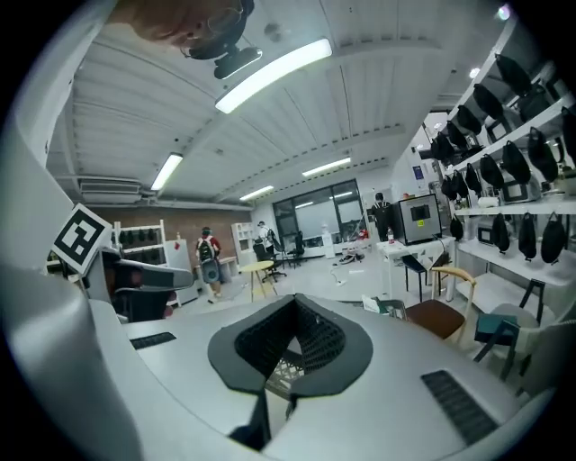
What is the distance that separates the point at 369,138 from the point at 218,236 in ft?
16.429

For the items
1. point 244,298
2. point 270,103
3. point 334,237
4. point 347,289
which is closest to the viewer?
point 270,103

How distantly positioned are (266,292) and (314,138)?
10.753 feet

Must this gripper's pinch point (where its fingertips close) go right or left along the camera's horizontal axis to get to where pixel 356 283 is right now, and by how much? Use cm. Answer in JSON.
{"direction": "right", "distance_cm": 115.5}

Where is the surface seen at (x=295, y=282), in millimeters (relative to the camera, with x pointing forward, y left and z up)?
(3002, -59, -1212)

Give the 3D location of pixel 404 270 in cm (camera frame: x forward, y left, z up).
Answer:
(199.5, -200.9, -74.1)

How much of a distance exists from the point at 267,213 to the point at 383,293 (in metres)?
4.679

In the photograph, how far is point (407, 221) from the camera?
1.130 m

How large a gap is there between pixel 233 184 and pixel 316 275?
132.56 inches

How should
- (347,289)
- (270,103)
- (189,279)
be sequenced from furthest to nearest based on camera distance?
(347,289) > (270,103) > (189,279)

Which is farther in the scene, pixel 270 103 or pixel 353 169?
pixel 353 169

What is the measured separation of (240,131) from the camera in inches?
71.58

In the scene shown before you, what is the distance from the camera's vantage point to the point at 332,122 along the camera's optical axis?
2.010 metres

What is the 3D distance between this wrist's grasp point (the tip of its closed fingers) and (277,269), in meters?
4.296

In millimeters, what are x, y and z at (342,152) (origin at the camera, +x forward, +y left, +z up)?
(3053, -1243, 1941)

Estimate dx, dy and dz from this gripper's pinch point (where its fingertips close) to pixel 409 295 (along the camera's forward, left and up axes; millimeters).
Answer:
(1246, -1524, -815)

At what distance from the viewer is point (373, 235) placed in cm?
375.1

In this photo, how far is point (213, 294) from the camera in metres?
2.754

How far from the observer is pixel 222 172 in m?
2.871

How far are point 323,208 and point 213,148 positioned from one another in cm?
381.8

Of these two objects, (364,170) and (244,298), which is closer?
(244,298)

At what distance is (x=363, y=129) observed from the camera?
7.252 ft

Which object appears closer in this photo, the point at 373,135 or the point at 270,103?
the point at 270,103

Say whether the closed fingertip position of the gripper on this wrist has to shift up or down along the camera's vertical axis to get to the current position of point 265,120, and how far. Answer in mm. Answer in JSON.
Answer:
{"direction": "up", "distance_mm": 1725}

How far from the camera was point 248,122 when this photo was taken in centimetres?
167.7

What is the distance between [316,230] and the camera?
495.9 cm

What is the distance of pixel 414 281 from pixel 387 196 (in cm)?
291.1
